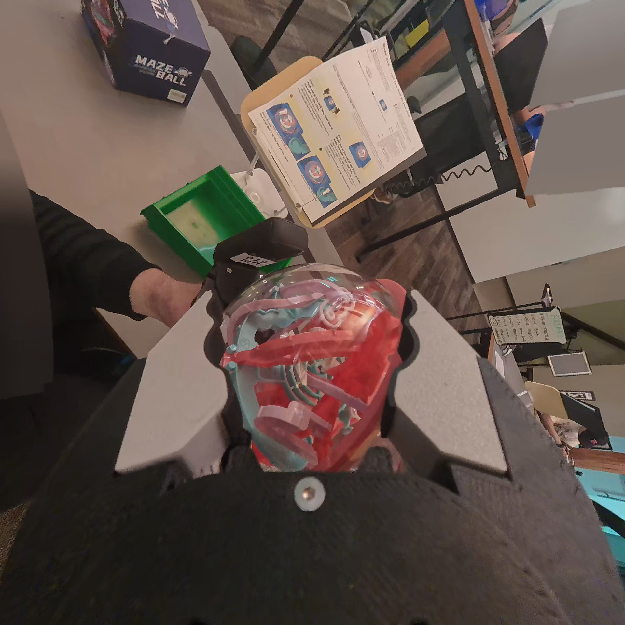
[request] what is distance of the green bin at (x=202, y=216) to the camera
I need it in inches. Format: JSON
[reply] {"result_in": 27}
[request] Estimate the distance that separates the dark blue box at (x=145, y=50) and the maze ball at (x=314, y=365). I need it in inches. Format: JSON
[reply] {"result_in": 30}
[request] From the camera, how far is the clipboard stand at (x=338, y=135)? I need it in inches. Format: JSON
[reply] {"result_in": 26}
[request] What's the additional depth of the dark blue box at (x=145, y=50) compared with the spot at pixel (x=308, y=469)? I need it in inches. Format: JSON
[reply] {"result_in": 16}
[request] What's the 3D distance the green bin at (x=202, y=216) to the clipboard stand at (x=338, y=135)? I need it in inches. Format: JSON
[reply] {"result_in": 16}
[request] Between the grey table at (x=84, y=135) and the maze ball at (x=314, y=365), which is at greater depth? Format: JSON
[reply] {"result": "grey table"}
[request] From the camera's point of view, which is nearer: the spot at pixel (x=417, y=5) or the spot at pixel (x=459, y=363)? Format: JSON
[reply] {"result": "spot at pixel (x=459, y=363)"}
